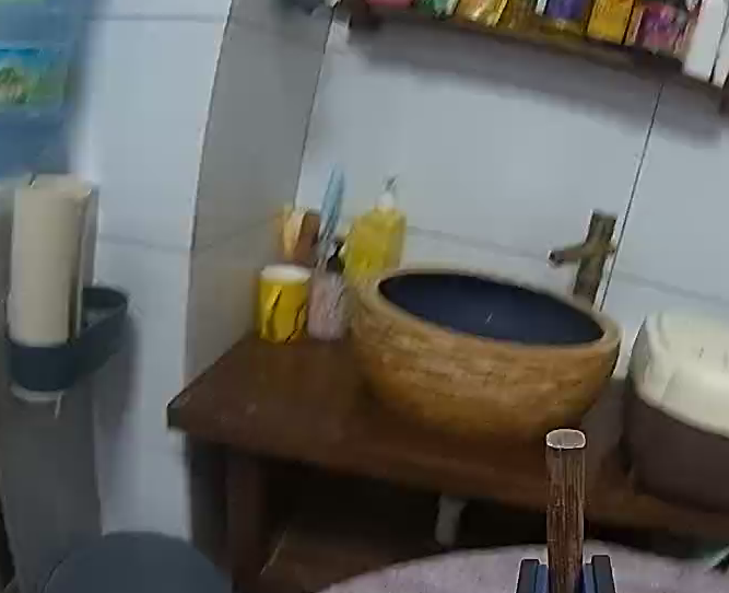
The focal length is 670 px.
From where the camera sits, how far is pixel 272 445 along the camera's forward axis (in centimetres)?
83.0

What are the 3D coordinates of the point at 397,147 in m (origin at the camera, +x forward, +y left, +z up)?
(1.172, -0.049, 0.263)

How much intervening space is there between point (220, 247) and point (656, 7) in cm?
74.2

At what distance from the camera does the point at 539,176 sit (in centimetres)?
113.0

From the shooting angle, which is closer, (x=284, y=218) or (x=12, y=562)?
(x=12, y=562)

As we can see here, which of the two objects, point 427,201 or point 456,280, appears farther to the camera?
point 427,201

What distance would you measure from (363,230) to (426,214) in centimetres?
12.5

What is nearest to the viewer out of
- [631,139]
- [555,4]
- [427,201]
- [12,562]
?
[12,562]

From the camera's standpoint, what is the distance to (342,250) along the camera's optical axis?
3.809ft

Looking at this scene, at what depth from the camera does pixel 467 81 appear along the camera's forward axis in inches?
44.04

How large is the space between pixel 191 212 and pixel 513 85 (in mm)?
587

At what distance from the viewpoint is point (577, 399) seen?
0.830 meters

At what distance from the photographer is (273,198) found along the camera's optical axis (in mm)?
1120

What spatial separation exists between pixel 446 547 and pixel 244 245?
0.585 m

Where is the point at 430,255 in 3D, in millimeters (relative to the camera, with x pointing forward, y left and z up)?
(1205, -116, 73)

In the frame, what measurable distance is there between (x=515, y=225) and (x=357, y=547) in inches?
23.96

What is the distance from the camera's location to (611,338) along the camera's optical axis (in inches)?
34.10

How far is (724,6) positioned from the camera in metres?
0.916

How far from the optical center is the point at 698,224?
1.081 meters

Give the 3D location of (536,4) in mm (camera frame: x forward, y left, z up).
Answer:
(995, -245, 480)

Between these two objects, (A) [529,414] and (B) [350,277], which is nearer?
(A) [529,414]

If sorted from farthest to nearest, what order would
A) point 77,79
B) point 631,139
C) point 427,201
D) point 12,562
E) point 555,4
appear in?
point 427,201 → point 631,139 → point 555,4 → point 77,79 → point 12,562

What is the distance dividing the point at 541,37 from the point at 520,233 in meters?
0.350
